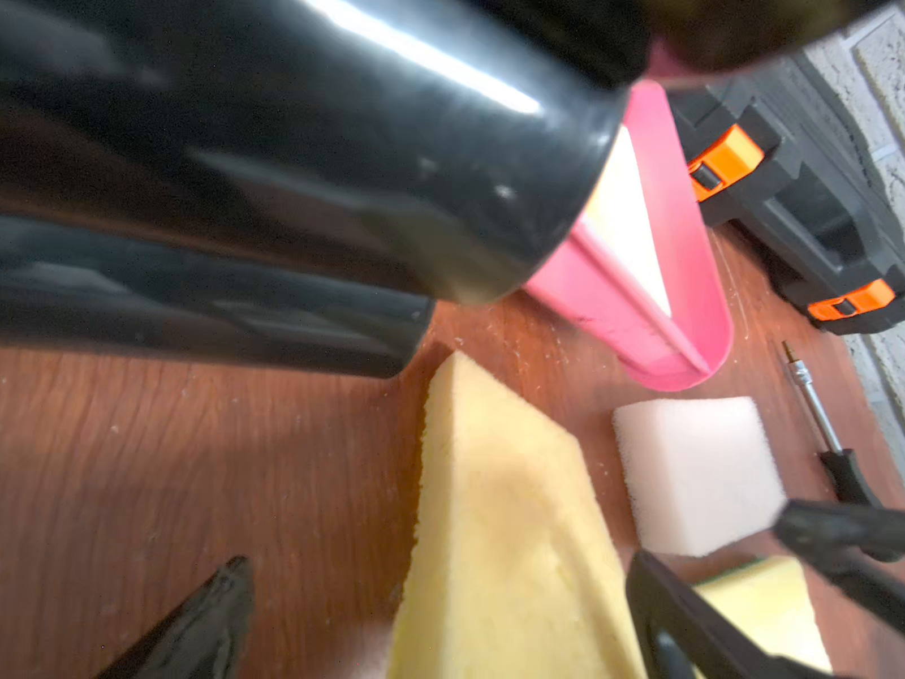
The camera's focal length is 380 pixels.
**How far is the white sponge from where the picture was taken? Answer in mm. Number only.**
194

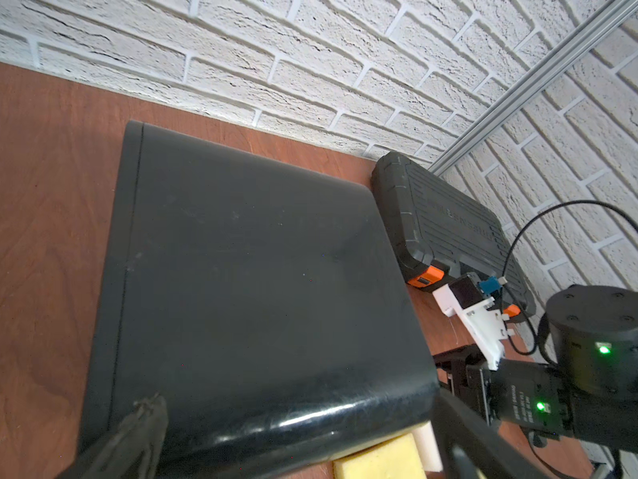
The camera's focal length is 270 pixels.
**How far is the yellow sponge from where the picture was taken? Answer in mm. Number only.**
306

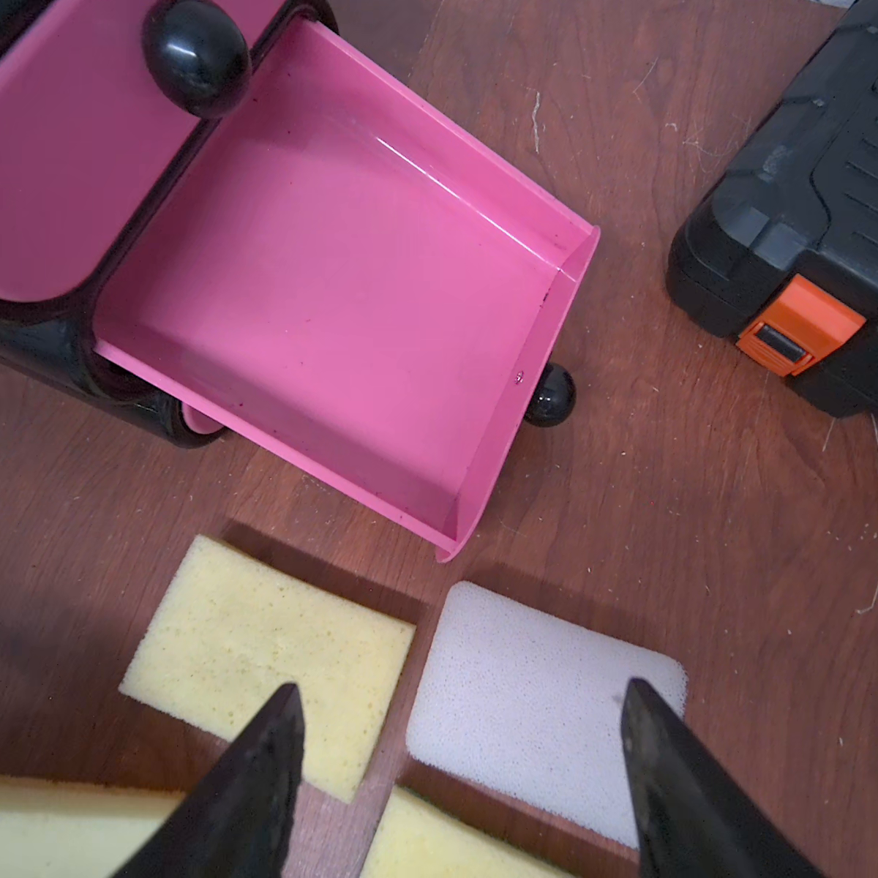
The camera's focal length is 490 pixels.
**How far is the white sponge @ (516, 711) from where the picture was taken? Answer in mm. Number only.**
215

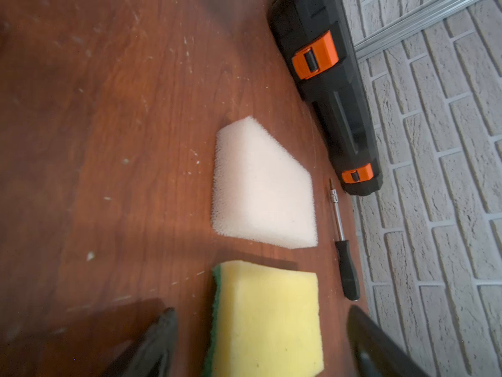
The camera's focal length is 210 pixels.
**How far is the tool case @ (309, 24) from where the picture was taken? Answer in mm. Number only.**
252

